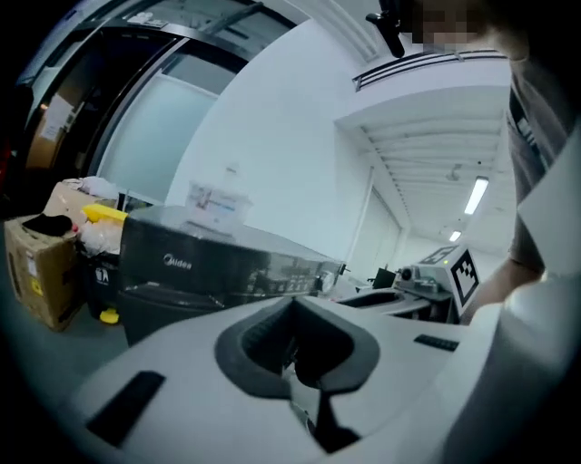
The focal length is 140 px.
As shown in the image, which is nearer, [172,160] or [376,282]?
[172,160]

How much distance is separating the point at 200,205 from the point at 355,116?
6.148 feet

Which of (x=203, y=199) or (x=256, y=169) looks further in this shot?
(x=256, y=169)

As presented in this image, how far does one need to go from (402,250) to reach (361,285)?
12.897ft

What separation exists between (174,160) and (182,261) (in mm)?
1368

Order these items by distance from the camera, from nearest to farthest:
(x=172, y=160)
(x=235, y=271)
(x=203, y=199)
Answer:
1. (x=235, y=271)
2. (x=203, y=199)
3. (x=172, y=160)

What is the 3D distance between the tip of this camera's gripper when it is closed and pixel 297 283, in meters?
0.225

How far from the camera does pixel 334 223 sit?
172.9cm

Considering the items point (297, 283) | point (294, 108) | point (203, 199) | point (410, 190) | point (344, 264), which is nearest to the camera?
point (203, 199)

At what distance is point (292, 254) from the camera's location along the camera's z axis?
1.039 feet

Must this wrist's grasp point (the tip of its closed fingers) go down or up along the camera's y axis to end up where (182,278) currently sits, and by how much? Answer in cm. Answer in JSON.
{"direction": "down", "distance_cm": 2.5}

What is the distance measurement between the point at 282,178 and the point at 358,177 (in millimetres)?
1309

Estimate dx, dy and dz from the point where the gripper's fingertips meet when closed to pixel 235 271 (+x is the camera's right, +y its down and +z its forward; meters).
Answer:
(-0.106, 0.020, 0.121)

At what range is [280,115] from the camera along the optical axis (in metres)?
1.057

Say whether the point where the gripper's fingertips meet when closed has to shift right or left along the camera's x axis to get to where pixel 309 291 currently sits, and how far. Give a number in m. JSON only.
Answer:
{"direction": "right", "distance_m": 0.043}

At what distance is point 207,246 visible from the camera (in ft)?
0.661

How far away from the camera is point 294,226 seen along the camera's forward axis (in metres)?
1.386

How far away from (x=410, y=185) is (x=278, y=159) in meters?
2.884

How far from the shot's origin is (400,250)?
13.467 feet

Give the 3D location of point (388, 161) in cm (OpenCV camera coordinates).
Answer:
(174.5, -124.2, 198.5)

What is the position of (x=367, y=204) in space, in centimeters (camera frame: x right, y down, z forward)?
(127.2, -44.3, 207.1)

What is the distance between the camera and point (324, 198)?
1.540 metres

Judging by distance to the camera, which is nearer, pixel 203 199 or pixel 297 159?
pixel 203 199

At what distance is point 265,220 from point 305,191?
52.1 cm

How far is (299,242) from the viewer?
4.794 feet

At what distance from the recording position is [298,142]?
47.84 inches

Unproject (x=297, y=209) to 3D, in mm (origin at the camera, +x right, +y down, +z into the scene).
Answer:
(70, -215, 1366)
